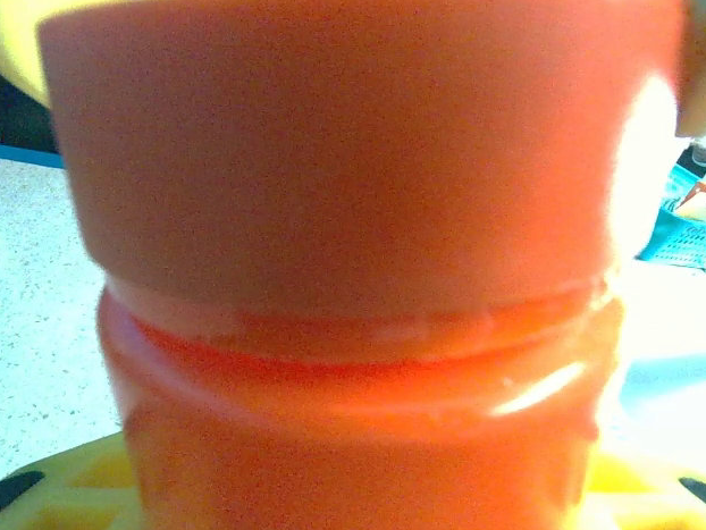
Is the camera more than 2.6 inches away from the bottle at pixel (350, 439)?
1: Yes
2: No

2

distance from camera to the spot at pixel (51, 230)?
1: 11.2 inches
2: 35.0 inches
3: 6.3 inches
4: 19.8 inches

4

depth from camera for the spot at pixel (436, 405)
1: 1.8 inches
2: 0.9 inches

1

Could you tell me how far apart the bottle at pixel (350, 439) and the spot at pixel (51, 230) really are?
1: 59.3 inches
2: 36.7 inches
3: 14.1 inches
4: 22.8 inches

4

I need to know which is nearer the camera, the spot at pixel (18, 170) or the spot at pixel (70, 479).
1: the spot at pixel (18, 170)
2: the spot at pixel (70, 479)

2

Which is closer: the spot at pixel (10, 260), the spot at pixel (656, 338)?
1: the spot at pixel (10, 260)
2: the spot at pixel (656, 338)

1

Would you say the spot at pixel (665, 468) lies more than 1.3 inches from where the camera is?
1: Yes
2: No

1

